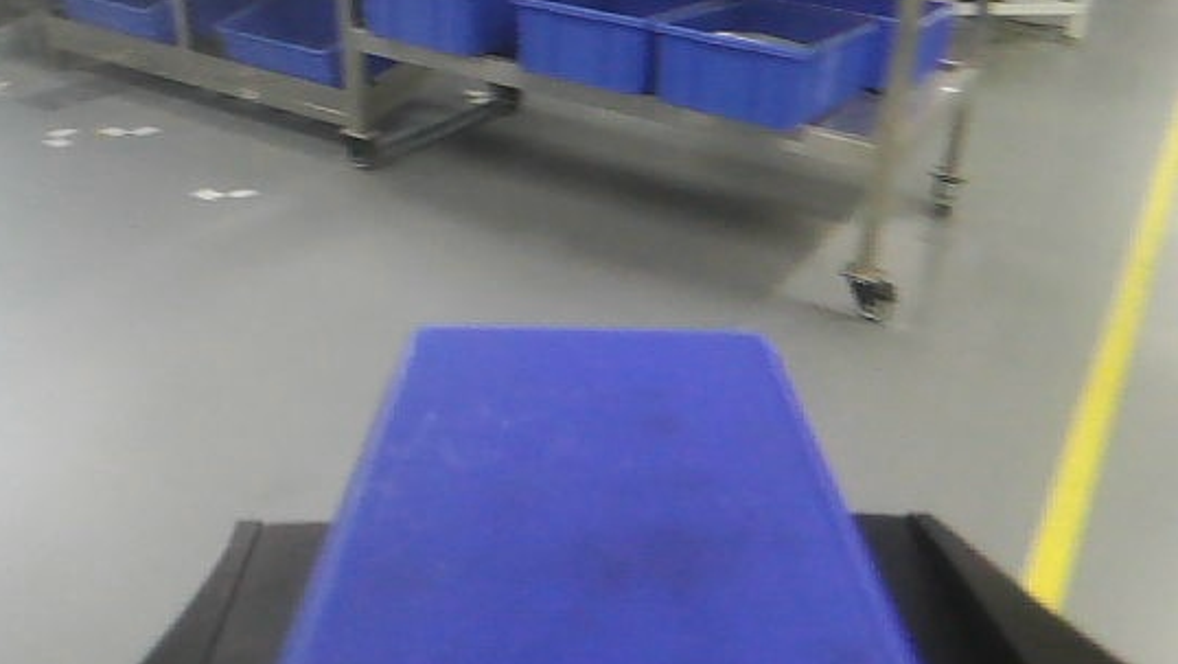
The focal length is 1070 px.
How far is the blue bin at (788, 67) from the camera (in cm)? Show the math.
True size: about 42.3 cm
Opposite edges: (661, 48), (864, 79)
Size in pixels = sqrt((864 - 661)^2 + (79 - 48)^2) = 205 px
Depth = focal length * true size / size in pixels = 1070 * 42.3 / 205 = 220.8 cm
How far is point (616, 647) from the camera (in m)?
0.08
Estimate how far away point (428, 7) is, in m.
2.62
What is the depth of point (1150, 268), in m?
2.45
